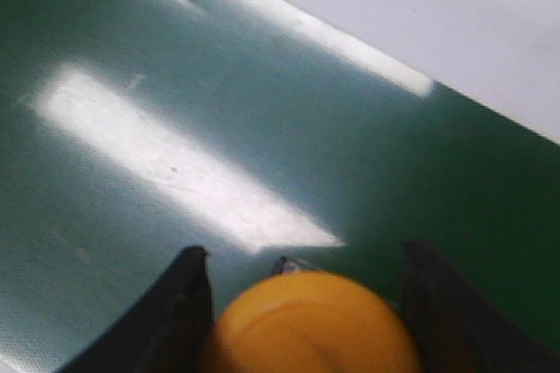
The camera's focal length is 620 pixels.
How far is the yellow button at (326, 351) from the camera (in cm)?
9.7
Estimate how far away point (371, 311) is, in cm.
10.0
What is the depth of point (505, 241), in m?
0.20
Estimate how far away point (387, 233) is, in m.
0.20
